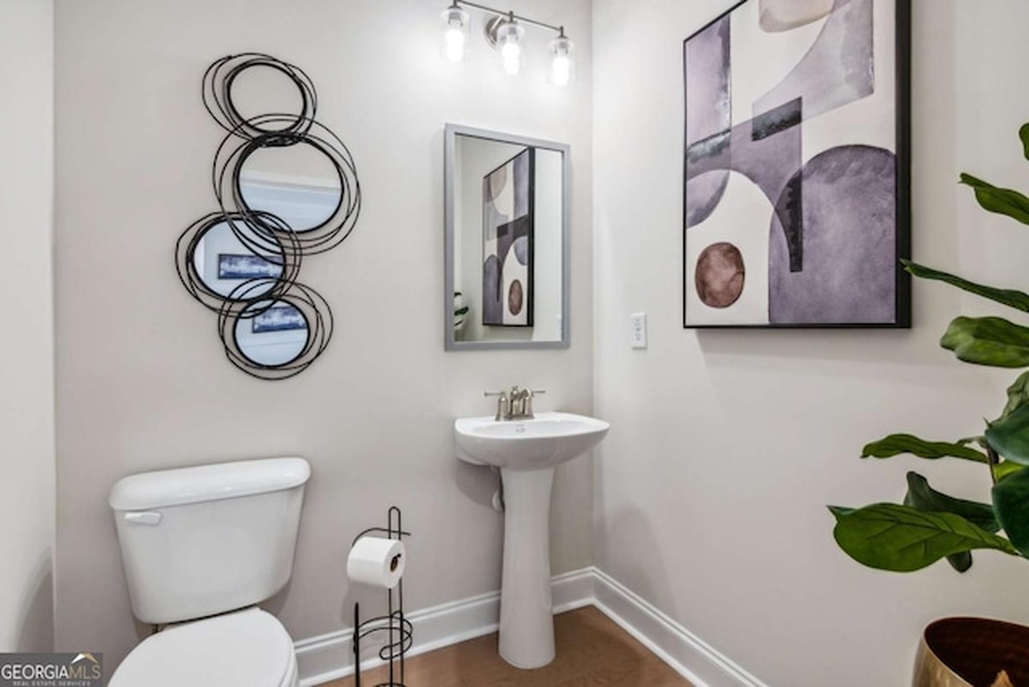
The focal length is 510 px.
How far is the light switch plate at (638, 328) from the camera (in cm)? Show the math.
Edges: (638, 312), (639, 349)
Actual span ≈ 13.6 cm
Span in the image = √((639 - 638)² + (349 - 312)²) = 37 px
Depth = focal length · actual span / span in the image = 510 · 13.6 / 37 = 187.5 cm
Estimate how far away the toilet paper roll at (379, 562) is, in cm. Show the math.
Edges: (346, 561), (405, 561)
Actual span ≈ 15.7 cm
Span in the image = 405 - 346 = 59 px
Depth = focal length · actual span / span in the image = 510 · 15.7 / 59 = 135.7 cm
